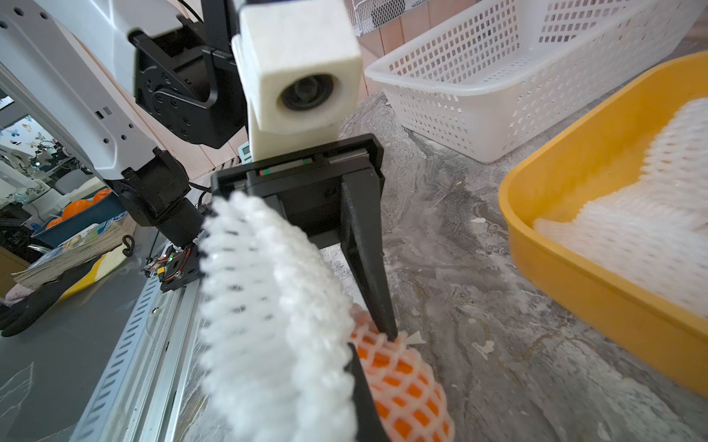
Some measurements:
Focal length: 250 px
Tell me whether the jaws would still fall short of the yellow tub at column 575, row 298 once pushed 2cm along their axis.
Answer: yes
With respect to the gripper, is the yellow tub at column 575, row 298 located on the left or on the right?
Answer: right
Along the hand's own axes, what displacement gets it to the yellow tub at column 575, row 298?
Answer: 14.4cm right, 2.1cm down, 5.4cm forward
